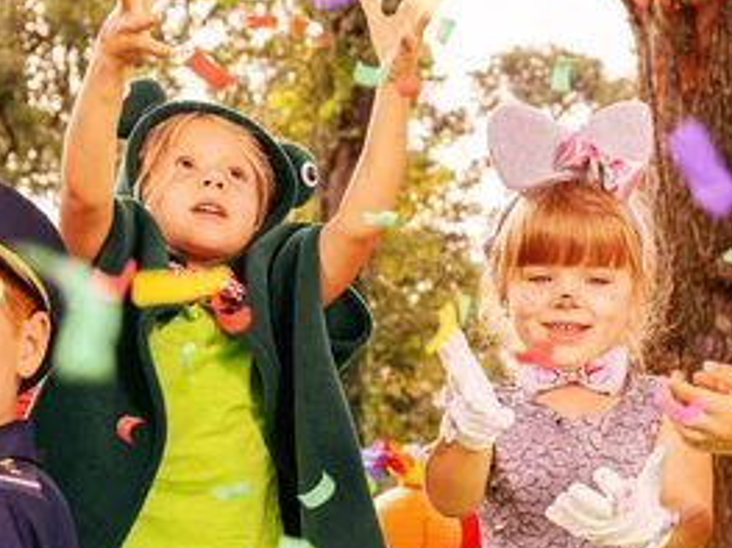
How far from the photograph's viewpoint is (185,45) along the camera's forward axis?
65.9ft

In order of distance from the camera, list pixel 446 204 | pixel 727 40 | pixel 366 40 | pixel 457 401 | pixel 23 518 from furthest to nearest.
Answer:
pixel 446 204
pixel 366 40
pixel 727 40
pixel 457 401
pixel 23 518

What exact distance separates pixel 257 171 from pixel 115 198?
28 cm

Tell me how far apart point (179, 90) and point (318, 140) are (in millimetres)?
8872

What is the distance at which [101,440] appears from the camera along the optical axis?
11.2ft

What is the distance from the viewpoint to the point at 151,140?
3643 millimetres

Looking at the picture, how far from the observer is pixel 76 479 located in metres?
3.40

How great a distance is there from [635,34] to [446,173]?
10.2 metres

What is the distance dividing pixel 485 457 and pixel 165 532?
1.99 ft

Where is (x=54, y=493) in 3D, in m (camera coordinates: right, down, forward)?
(-0.44, 0.31, 2.75)

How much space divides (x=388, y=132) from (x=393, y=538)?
4.09m

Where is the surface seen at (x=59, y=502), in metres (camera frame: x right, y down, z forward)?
(-0.44, 0.33, 2.74)

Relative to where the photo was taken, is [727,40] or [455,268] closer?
[727,40]

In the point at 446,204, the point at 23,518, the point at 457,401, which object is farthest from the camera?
the point at 446,204

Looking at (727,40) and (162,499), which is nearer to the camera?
(162,499)

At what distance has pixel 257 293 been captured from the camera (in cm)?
356

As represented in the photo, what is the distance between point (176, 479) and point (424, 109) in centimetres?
1841

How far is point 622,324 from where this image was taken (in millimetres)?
3350

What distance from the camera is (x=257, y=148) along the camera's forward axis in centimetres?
364

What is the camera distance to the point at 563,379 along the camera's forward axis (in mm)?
3474

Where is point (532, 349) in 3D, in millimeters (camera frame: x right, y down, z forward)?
(292, 132, 3323)

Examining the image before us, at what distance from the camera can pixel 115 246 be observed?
3423 millimetres
